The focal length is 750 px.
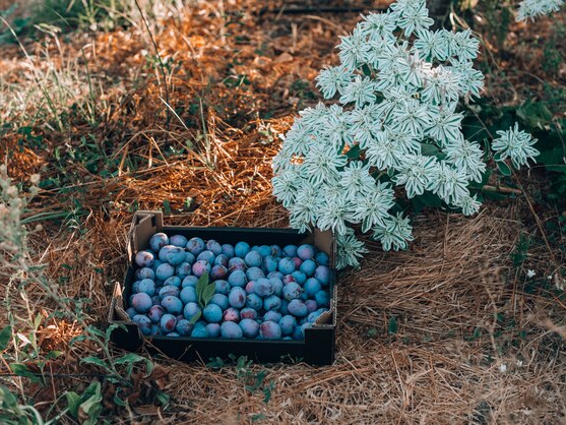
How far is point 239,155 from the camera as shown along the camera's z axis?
3398 mm

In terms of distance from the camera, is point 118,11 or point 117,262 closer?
point 117,262

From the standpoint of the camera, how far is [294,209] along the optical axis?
2723mm

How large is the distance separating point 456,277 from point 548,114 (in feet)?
2.86

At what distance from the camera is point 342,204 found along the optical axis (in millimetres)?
2612

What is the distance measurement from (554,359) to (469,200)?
2.02 feet

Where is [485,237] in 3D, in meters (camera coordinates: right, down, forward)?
(0.80, 0.10, 2.98)

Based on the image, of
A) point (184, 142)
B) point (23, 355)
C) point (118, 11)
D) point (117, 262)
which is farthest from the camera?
point (118, 11)

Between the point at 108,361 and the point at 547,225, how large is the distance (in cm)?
178

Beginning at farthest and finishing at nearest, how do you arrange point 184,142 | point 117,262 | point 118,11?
point 118,11 → point 184,142 → point 117,262

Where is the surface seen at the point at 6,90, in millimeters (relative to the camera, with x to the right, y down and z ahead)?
(-1427, -627, 3888)

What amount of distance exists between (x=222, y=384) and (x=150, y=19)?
2505 mm

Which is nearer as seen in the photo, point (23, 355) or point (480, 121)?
point (23, 355)

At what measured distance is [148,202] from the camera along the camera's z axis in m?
3.18

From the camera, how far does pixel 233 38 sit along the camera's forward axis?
167 inches

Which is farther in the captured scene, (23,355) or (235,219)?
(235,219)

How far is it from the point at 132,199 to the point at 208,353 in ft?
3.10

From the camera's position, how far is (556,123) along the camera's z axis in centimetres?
317

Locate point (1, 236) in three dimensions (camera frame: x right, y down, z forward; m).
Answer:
(-0.75, 0.06, 2.00)

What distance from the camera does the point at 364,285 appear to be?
9.35ft

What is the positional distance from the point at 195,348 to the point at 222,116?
1.41 meters

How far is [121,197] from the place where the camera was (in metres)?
3.20

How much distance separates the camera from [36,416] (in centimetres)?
222
